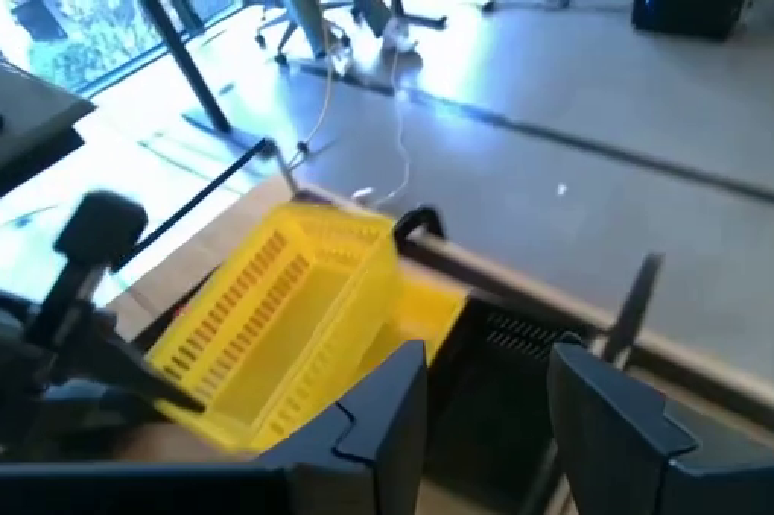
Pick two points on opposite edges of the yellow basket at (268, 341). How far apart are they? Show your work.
True span ≈ 19.5 cm
Opposite edges: (196, 432), (379, 216)
Span in pixels = √((379 − 196)² + (432 − 216)²) = 283 px
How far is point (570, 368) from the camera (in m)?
0.089
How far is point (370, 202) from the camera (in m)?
2.126
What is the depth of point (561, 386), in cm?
9.4
